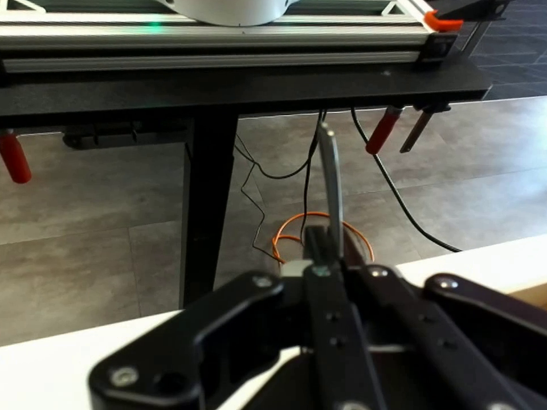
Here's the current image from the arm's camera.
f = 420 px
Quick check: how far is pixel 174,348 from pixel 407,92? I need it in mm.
435 millimetres.

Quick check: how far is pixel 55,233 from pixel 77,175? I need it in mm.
234 millimetres.

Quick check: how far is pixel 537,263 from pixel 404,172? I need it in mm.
1365 millimetres.

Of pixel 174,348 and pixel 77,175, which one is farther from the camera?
Pixel 77,175.

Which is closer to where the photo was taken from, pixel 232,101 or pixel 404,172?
Pixel 232,101.

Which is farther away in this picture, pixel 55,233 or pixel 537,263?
Pixel 55,233.

